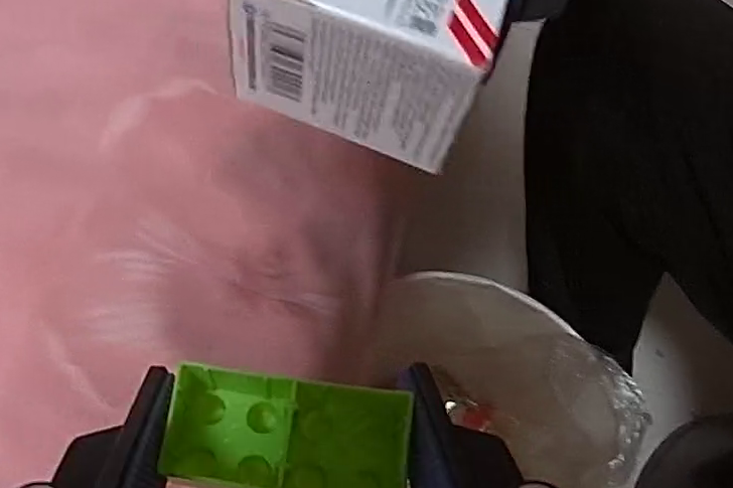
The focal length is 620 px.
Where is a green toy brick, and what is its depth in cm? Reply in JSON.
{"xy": [305, 442], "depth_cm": 10.1}
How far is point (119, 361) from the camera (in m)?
0.184
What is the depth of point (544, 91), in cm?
41.8
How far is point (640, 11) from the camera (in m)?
0.340
